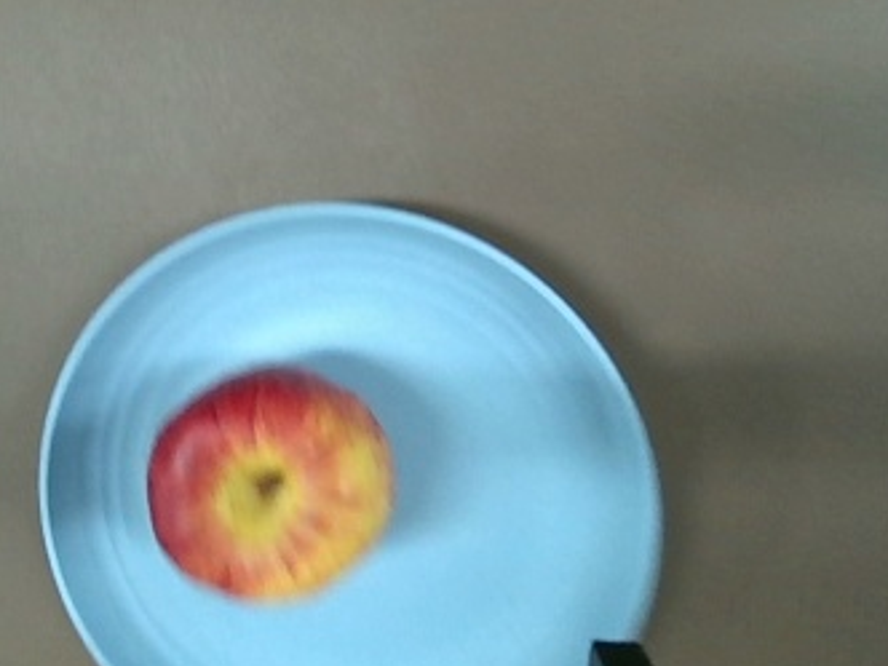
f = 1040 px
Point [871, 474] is 0.0 centimetres above the work surface.
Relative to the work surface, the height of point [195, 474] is 6.5 centimetres.
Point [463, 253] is 2.2 centimetres above the work surface.
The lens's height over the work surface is 33.5 centimetres.
